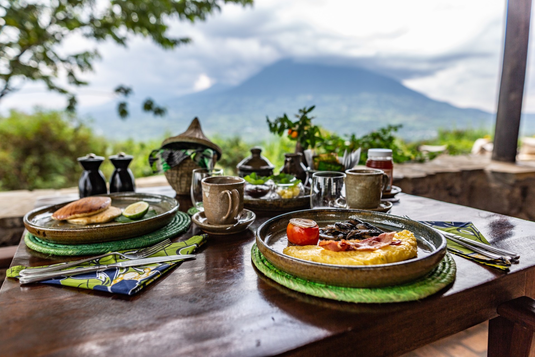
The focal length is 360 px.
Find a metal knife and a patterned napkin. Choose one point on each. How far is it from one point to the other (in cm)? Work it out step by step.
Metal knife: pixel (102, 267), depth ~ 54.1 cm
Patterned napkin: pixel (123, 274), depth ~ 52.4 cm
Gap across the image ~ 3.9 cm
Depth gap = 54.1 - 52.4 = 1.7 cm
Distance = sqrt(gap across the image**2 + depth gap**2) = sqrt(3.9**2 + 1.7**2) = 4.3 cm
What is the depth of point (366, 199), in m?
0.769
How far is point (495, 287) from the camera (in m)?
0.499
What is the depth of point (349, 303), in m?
0.441
